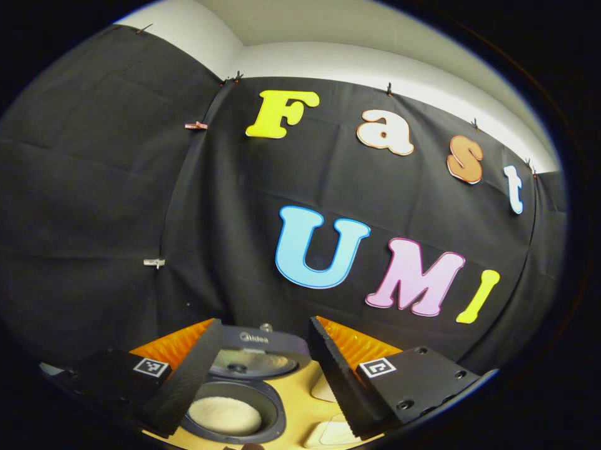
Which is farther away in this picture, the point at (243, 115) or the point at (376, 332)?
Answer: point at (243, 115)
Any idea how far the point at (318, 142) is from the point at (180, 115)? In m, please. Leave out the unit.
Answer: 0.647
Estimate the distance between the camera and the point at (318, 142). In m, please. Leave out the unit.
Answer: 0.714
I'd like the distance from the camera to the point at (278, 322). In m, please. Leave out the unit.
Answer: 0.678
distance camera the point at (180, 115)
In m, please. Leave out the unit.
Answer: 0.672
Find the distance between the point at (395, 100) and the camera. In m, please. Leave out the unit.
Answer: 0.654
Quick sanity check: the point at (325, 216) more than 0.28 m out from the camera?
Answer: Yep
